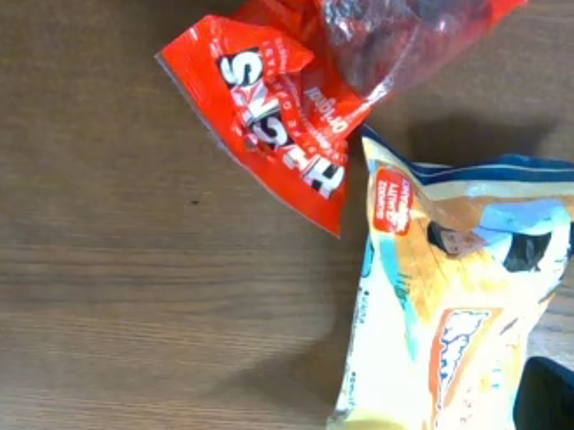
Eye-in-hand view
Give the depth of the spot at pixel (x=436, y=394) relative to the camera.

Somewhere near 261mm.

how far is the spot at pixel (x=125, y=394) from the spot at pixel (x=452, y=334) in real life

approx 178mm

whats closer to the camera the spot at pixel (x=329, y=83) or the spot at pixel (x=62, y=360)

Looks like the spot at pixel (x=329, y=83).

